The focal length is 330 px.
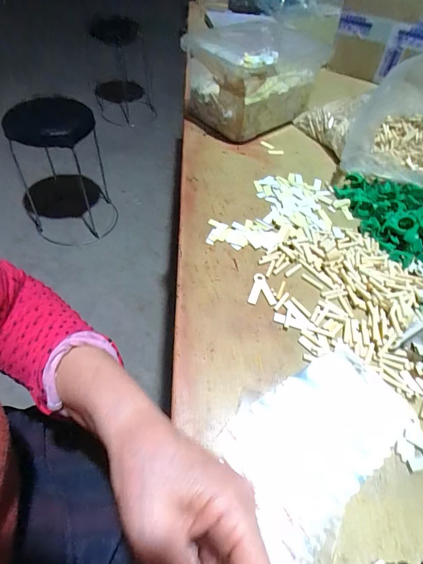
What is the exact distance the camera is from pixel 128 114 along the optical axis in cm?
195.0

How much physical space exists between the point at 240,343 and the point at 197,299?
0.225 ft

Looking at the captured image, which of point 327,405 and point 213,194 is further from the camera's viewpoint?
point 213,194

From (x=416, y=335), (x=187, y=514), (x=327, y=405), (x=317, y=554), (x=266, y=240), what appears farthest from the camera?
(x=266, y=240)

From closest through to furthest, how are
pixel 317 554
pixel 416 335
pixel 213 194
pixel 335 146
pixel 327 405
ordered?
1. pixel 317 554
2. pixel 327 405
3. pixel 416 335
4. pixel 213 194
5. pixel 335 146

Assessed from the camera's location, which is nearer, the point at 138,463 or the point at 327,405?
the point at 138,463

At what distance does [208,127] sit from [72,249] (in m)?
0.92

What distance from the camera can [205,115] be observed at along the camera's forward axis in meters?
0.60

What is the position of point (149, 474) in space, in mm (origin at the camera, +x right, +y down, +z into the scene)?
(-34, 106, 182)

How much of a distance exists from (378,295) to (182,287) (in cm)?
22.5

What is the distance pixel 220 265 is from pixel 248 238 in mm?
62

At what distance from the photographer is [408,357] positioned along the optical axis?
34.0 centimetres

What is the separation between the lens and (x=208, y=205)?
47.6 centimetres

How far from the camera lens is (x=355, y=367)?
325 millimetres

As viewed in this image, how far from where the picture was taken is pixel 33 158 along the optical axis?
1.23m

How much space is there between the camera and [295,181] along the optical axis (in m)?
0.52

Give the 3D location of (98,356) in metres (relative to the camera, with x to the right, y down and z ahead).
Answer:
(-0.091, 0.060, 0.265)

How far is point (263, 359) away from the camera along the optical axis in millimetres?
330

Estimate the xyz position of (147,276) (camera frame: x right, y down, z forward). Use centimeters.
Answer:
(-25.6, -2.2, 131.9)

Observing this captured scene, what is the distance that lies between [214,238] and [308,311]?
0.15 meters

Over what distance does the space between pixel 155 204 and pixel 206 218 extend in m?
1.12

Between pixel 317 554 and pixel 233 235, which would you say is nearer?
pixel 317 554

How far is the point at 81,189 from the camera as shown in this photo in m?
1.42
